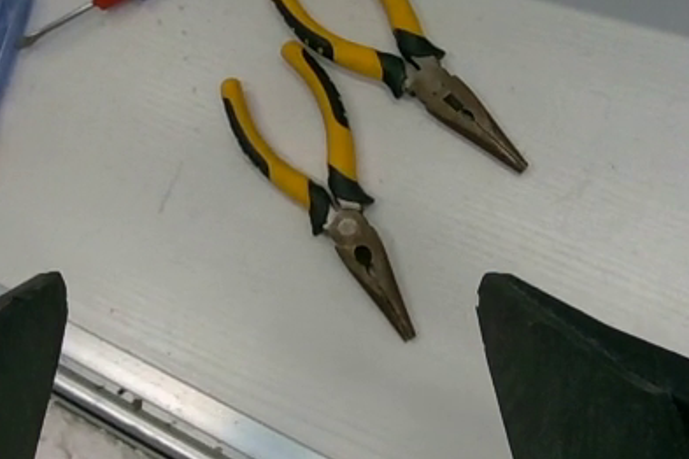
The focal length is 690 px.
Estimate the left/right move needed to align the gripper with the pliers at [311, 188]. No need to be exact. Write numbers in words.
=> Right by two centimetres
How far ahead, along the approach direction, is the pliers at [311, 188] from the gripper fingers? No need to be exact. Write numbers in words.
=> Fourteen centimetres
How far is the rail at [234, 437] beyond where the jaws currently end, along the gripper axis? No need to be exact. Write numbers in words.
=> Five centimetres
Looking at the gripper, is the rail at [234, 437] off to its left or its right?
=> Left
